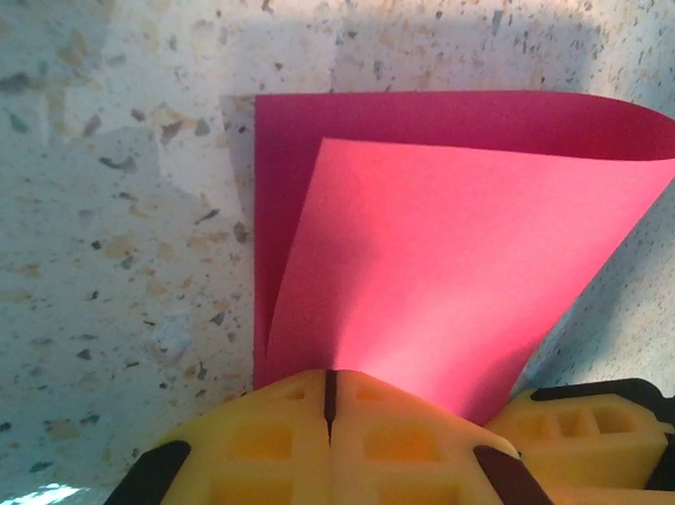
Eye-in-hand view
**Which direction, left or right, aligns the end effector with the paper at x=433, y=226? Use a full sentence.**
To center on the paper at x=433, y=226, the arm must translate right.

